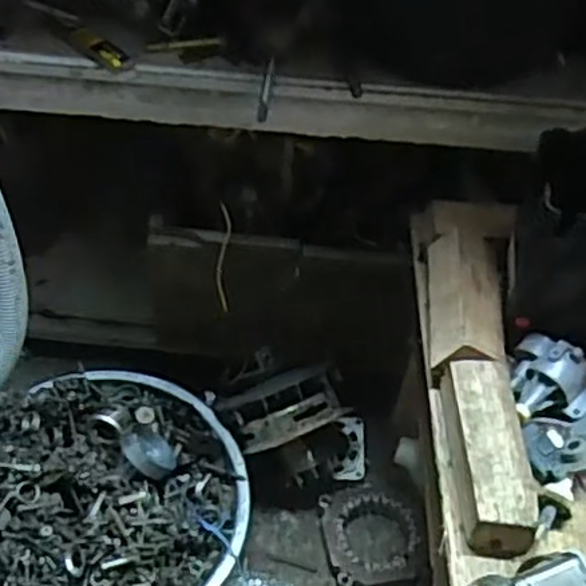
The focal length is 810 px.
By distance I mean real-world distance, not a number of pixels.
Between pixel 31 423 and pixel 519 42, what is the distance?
573mm

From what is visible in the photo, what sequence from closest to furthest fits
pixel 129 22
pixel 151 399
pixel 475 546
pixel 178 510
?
pixel 475 546 → pixel 129 22 → pixel 178 510 → pixel 151 399

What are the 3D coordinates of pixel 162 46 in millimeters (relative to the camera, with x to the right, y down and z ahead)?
(-110, -207, 684)

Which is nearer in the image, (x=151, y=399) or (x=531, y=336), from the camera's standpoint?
(x=531, y=336)

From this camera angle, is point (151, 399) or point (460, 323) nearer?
point (460, 323)

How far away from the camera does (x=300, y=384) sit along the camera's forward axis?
80.7cm

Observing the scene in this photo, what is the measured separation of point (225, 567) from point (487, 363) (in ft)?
1.12

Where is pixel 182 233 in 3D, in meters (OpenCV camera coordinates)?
(-0.109, -0.058, 0.796)

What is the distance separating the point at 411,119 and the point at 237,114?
0.480ft

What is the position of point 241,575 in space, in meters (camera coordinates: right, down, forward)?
(-0.053, 0.294, 0.830)

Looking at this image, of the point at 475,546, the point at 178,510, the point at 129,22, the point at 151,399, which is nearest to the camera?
the point at 475,546

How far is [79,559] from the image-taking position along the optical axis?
716mm

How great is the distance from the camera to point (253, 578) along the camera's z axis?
832mm

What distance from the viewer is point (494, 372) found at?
1.867 feet

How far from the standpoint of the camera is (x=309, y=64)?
2.228 ft

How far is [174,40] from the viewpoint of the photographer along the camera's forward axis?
2.248 feet

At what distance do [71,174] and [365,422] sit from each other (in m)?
0.45

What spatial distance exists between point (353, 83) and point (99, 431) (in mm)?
434

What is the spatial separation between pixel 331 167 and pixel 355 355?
202 millimetres

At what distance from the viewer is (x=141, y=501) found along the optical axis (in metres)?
0.76

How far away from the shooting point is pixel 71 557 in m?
0.72

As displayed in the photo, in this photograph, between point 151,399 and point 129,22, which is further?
point 151,399

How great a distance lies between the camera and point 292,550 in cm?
85.9
